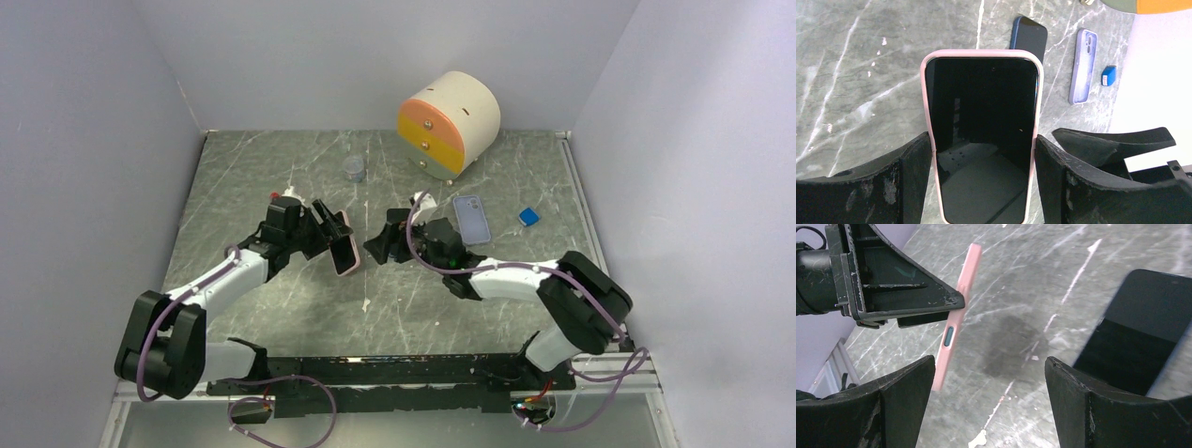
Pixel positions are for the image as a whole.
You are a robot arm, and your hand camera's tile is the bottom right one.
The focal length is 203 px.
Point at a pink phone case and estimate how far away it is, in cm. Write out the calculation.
Position in the image: (955, 317)
Edges: (936, 391), (977, 244)
Span in the image = sqrt((977 - 936)**2 + (391 - 244)**2) = 153 px
Real span ~ 14.1 cm
Distance = focal length * real span / span in the image = 203 * 14.1 / 153 = 18.7 cm
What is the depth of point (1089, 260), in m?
0.260
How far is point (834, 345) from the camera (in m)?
0.581
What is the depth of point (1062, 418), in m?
0.109
